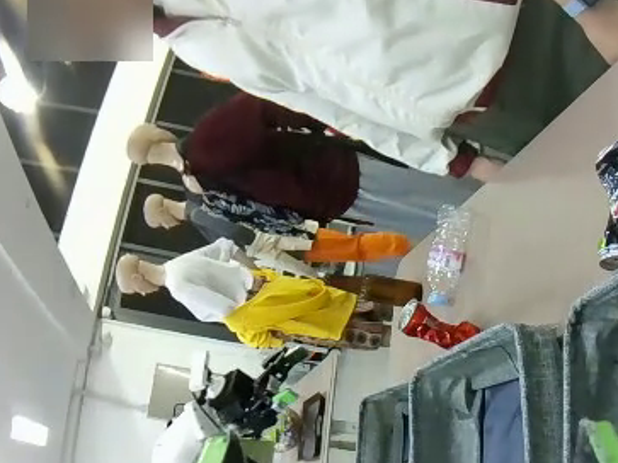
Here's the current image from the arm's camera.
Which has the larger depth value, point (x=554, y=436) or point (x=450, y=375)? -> Point (x=450, y=375)
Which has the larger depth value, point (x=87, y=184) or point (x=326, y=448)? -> Point (x=87, y=184)
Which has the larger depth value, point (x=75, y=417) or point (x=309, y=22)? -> Point (x=75, y=417)
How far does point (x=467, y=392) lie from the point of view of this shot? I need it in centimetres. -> 82.0 centimeters
